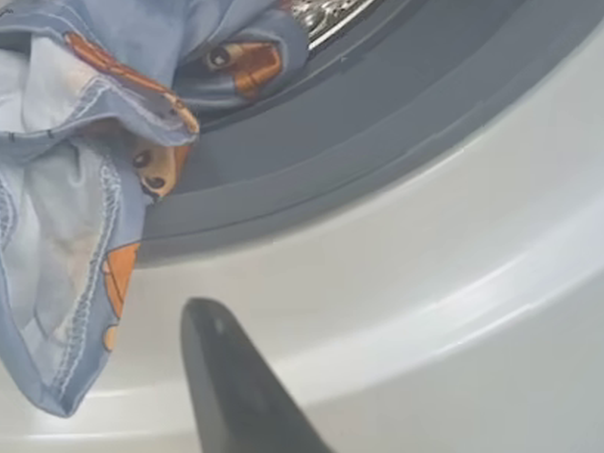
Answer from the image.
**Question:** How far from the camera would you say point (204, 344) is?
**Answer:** 9.3 cm from the camera.

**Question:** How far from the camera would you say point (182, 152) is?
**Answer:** 25.1 cm from the camera.

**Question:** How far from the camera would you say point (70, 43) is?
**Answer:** 21.5 cm from the camera.

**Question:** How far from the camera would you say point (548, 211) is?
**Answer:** 30.0 cm from the camera.

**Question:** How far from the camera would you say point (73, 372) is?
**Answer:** 19.8 cm from the camera.

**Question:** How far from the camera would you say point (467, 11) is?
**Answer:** 26.1 cm from the camera.

